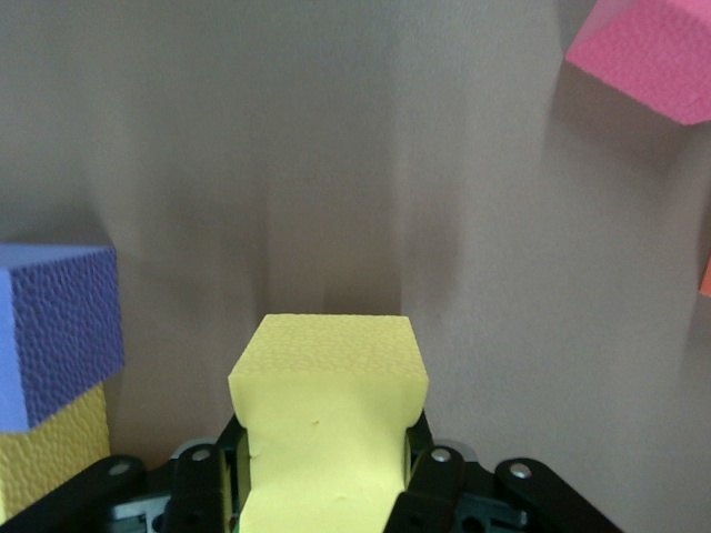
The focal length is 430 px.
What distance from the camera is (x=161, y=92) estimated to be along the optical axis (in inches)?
7.39

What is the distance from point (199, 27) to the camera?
7.18 inches

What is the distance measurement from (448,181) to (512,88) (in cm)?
4.7

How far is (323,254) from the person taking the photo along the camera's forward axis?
0.196 meters

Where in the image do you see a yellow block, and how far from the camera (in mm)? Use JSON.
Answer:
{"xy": [51, 455], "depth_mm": 182}

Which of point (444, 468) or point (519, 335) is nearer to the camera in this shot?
point (444, 468)

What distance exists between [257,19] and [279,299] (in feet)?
0.398

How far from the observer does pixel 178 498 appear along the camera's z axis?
9.1 cm

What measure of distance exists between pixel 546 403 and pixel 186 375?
17.4 cm

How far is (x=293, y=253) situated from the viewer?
197 millimetres

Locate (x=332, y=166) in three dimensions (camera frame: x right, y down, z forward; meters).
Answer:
(-0.012, -0.046, 0.189)

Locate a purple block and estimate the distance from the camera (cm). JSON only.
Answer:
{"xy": [56, 333], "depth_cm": 16.6}

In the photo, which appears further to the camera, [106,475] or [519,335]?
[519,335]

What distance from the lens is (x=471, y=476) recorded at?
0.372 feet

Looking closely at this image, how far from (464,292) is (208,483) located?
13.4 cm

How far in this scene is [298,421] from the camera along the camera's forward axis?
0.427 feet

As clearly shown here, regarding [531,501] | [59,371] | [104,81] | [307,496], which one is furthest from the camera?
[104,81]

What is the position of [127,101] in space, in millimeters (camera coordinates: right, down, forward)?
(-103, -75, 189)

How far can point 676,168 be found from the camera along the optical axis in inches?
7.21
